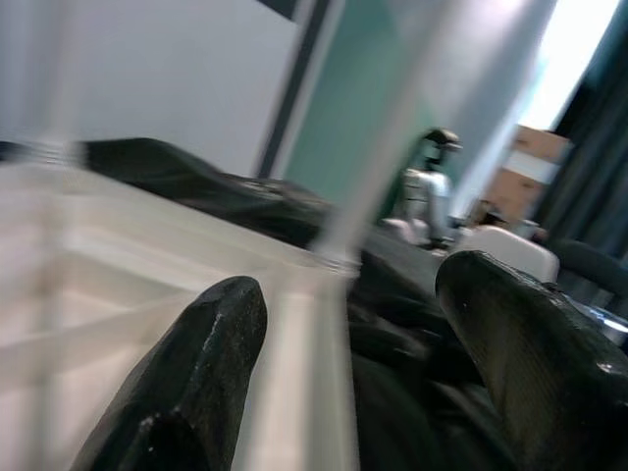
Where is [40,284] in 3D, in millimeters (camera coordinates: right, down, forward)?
(-177, 29, 254)

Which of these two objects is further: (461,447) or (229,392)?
(461,447)

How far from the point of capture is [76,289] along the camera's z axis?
25.8 cm

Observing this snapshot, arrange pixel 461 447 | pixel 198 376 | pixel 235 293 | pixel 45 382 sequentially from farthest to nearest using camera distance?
pixel 461 447
pixel 45 382
pixel 235 293
pixel 198 376

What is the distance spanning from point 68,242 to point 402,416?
278 mm

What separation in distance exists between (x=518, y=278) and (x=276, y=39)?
2.706 feet

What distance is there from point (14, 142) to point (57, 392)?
1.344ft

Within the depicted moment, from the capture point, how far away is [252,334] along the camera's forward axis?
93 mm

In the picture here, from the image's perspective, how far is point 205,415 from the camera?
0.204ft

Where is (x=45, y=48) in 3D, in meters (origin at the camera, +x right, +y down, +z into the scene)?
(-0.317, -0.221, 0.463)

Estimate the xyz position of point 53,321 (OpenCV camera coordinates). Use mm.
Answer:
(-155, 48, 233)

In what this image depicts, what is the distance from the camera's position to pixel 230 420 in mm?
75

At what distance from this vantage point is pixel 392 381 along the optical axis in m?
0.337

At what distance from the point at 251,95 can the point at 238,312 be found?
2.576 feet

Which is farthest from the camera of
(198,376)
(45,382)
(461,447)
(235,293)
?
(461,447)

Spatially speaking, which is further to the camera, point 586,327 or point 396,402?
point 396,402

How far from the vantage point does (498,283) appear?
8.3 centimetres

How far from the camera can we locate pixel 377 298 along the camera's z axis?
45.3 cm

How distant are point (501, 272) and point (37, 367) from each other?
0.736 feet

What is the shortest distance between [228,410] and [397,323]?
36.5 cm

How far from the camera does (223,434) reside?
0.071 m

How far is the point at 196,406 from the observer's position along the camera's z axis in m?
0.059

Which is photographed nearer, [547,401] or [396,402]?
[547,401]
